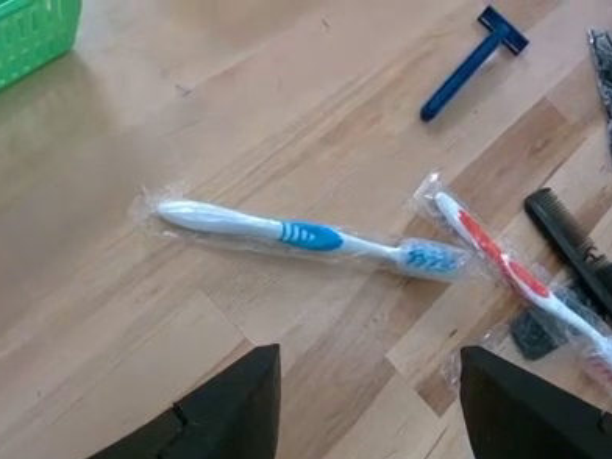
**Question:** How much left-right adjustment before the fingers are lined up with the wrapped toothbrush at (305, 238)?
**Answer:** About 2.0 centimeters to the left.

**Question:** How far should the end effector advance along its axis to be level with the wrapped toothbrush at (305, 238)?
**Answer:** It's 15.7 centimeters.

